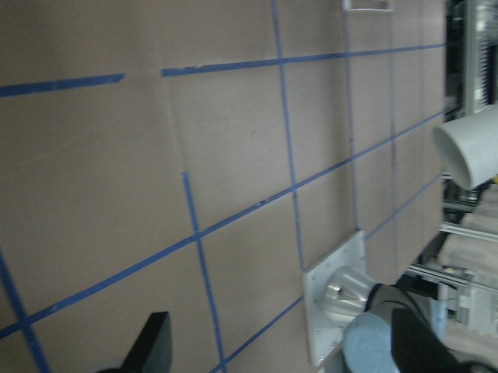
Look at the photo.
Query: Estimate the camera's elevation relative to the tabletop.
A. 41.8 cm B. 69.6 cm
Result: A. 41.8 cm
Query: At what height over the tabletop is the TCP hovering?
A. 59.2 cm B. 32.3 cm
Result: B. 32.3 cm
